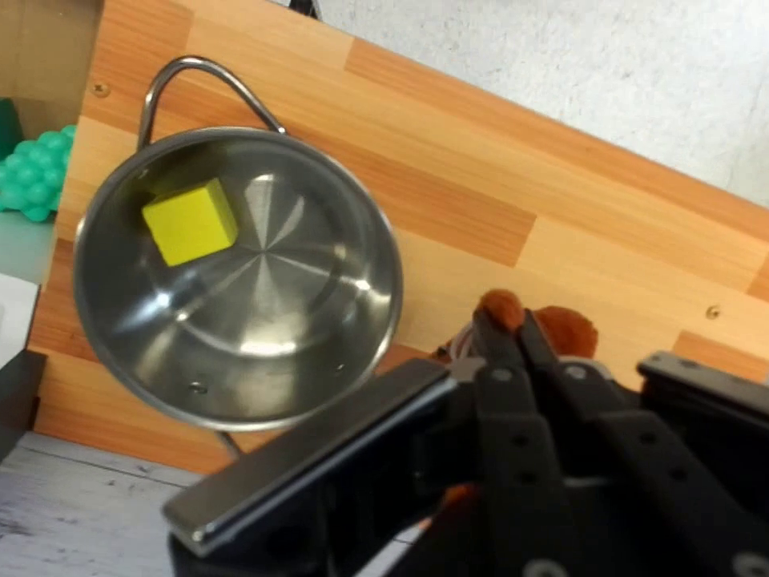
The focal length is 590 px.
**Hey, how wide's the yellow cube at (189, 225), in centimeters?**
Around 3.7cm.

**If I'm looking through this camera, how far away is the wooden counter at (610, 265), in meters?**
Around 0.318m.

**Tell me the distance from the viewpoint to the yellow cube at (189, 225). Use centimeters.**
Around 26.5cm.

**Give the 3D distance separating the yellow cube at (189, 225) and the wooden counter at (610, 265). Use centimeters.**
Around 21.5cm.

